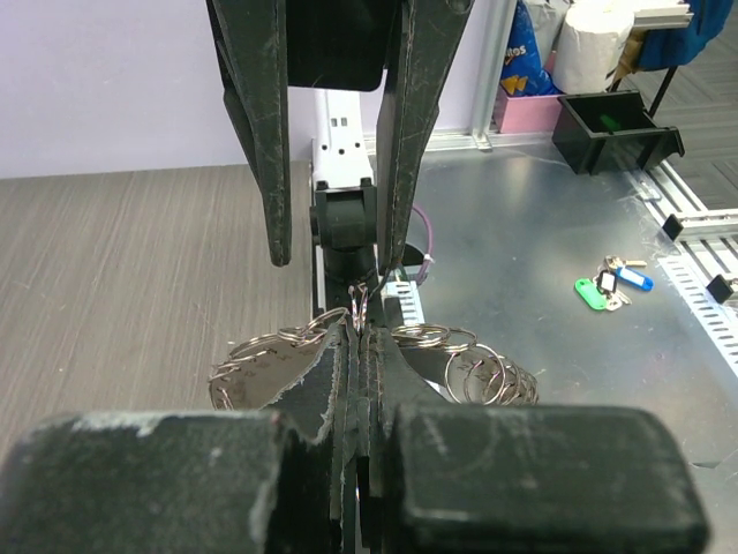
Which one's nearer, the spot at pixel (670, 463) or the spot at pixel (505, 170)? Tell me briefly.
Going with the spot at pixel (670, 463).
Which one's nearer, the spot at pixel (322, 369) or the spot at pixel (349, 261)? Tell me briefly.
Going with the spot at pixel (322, 369).
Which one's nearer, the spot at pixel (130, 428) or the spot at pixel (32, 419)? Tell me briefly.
Going with the spot at pixel (130, 428).
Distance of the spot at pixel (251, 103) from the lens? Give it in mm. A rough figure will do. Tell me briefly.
Roughly 122 mm.
